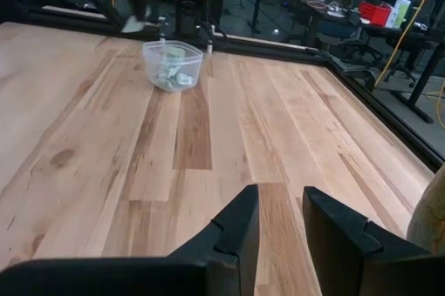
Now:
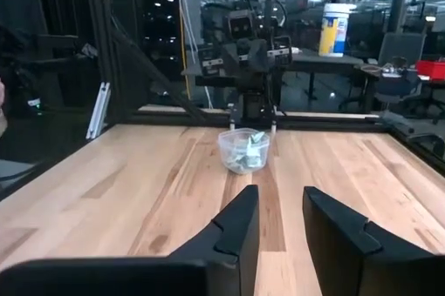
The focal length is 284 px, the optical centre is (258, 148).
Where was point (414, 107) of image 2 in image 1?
[351, 52]
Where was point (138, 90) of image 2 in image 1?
out of view
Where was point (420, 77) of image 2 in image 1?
[361, 20]
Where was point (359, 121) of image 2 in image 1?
[299, 51]
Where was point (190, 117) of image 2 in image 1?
[111, 26]
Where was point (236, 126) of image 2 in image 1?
[167, 39]
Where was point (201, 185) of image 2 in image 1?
[120, 99]
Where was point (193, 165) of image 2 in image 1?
[111, 78]
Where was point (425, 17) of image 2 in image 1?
out of view
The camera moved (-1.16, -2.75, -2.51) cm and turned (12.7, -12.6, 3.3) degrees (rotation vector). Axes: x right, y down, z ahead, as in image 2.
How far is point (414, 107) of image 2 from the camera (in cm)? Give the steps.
Match in image 1: (351, 52)
Lens distortion: small
With the camera's turn undone = (351, 52) rotated by (-12.7, 12.6, -3.3) degrees = (415, 105)
Parallax in y = 105 - 107 = -2 px, too small to triangulate
Depth ≈ 371.8 cm
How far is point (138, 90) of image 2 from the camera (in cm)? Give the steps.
Match in image 1: out of view, so can't triangulate
Depth ≈ 78.2 cm
